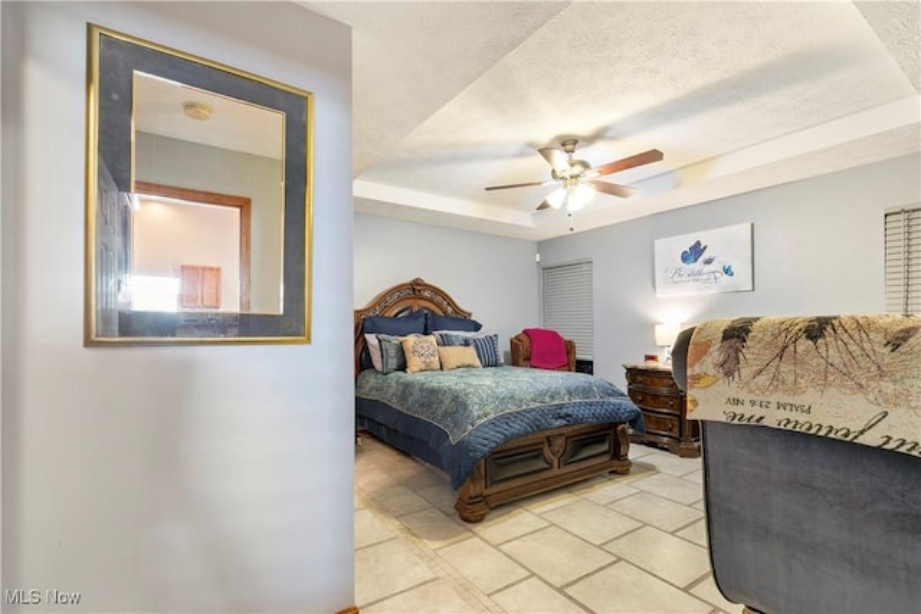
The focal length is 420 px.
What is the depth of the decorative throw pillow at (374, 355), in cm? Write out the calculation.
Edge pixels: (373, 333), (377, 370)
Physical size ≈ 37.8 cm
Size in the image = √((377 - 373)² + (370 - 333)²) = 37 px
Distance from the camera = focal length × physical size / size in the image = 420 × 37.8 / 37 = 429.1 cm
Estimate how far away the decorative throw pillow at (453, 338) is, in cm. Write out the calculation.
Edge pixels: (435, 338), (469, 338)
Physical size ≈ 36.4 cm
Size in the image = 469 - 435 = 34 px
Distance from the camera = focal length × physical size / size in the image = 420 × 36.4 / 34 = 449.6 cm
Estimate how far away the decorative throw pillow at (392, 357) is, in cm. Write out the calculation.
Edge pixels: (387, 335), (390, 373)
Physical size ≈ 36.7 cm
Size in the image = √((390 - 387)² + (373 - 335)²) = 38 px
Distance from the camera = focal length × physical size / size in the image = 420 × 36.7 / 38 = 405.6 cm
